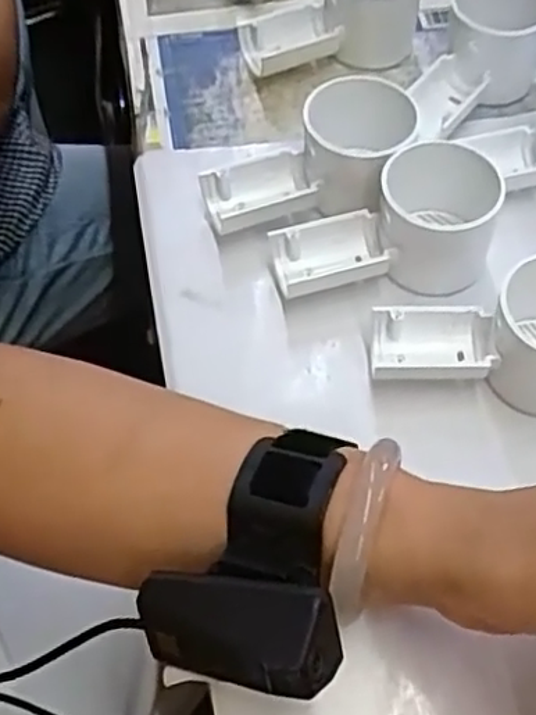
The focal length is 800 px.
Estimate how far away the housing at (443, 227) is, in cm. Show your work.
Edge pixels: (443, 140), (443, 296)
Real size ≈ 7.9 cm
Size in the image = 296 - 140 = 156 px
Distance from the camera = focal length · real size / size in the image = 800 · 7.9 / 156 = 40.5 cm
